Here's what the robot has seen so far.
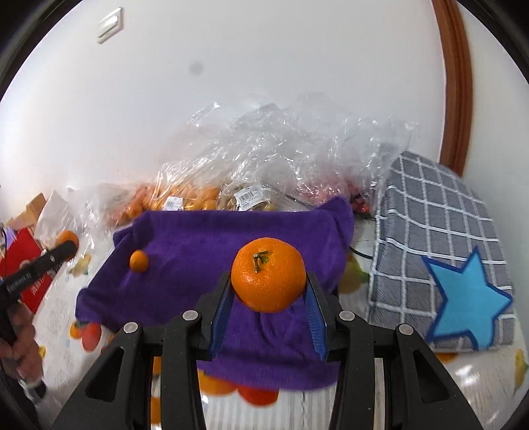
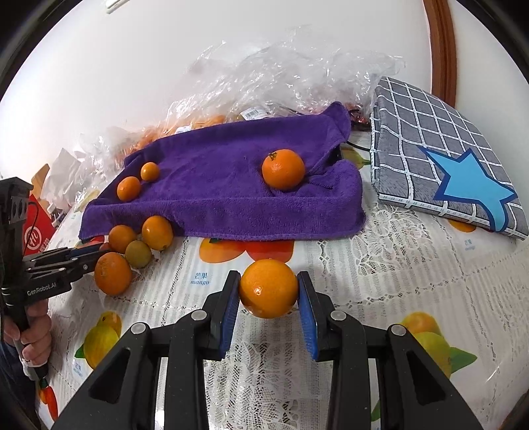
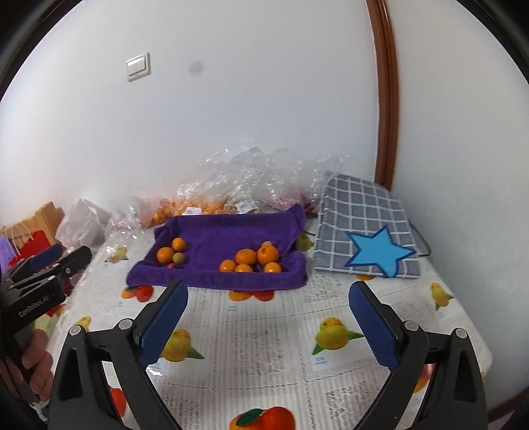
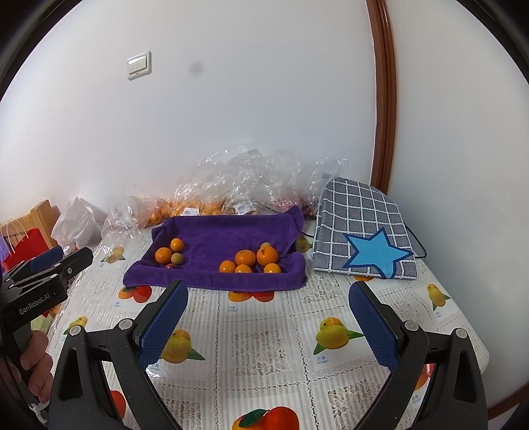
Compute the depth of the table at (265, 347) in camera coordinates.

261 mm

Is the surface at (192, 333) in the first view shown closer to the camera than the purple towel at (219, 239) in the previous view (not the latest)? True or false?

true

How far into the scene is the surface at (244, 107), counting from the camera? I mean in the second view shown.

340 mm

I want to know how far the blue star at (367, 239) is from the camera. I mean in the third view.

419 mm

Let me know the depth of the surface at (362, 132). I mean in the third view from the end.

296 mm

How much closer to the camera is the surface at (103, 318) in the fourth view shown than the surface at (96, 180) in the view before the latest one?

312 mm

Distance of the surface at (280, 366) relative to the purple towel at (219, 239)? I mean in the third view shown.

337 mm

